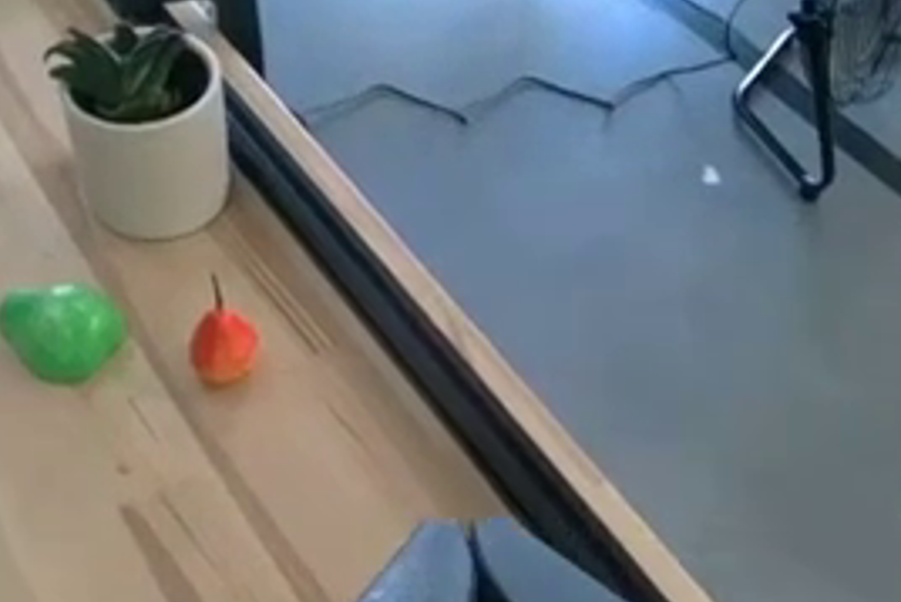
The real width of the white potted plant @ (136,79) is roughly 7.3 centimetres.
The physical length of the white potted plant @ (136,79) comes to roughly 10.2 centimetres.
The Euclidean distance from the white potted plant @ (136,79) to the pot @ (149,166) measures 4.1 centimetres.
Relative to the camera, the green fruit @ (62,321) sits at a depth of 49.0 centimetres.
